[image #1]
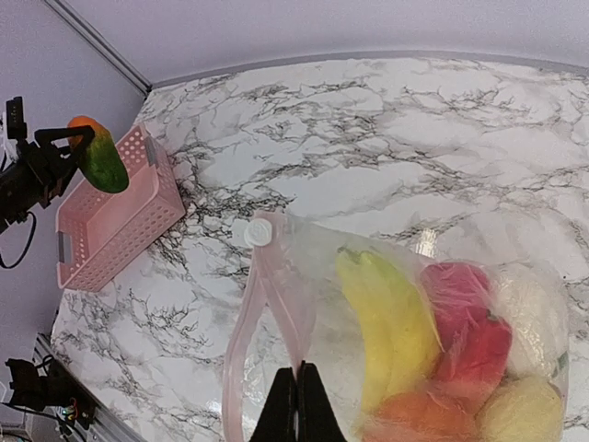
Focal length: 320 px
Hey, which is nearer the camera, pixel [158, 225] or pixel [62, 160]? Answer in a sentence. Pretty sure it's pixel [62, 160].
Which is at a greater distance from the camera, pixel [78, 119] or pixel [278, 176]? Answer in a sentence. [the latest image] I'd go with pixel [278, 176].
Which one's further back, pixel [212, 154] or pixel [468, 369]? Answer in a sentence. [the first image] It would be pixel [212, 154].
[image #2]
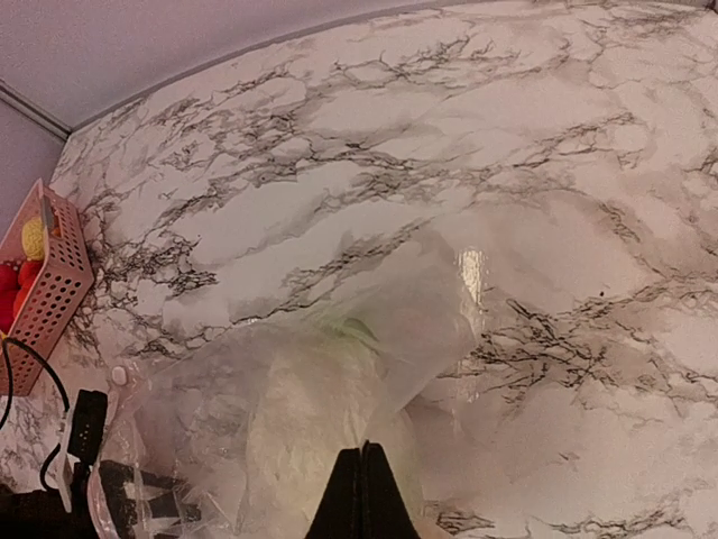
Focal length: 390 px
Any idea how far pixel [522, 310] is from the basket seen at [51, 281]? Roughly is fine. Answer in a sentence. My estimate is 50 centimetres.
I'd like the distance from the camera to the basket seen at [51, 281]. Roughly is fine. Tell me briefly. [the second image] About 37 centimetres.
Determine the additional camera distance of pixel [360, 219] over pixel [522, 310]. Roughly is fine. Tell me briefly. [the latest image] Close to 7 centimetres.
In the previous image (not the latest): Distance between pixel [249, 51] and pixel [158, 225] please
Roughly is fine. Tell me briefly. 40 centimetres or so.
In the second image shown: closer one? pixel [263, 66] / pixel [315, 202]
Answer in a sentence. It's pixel [315, 202].
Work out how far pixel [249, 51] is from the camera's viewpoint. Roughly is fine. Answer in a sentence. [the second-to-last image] That's 60 centimetres.
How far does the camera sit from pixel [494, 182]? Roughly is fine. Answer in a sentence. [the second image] It's roughly 28 centimetres from the lens.
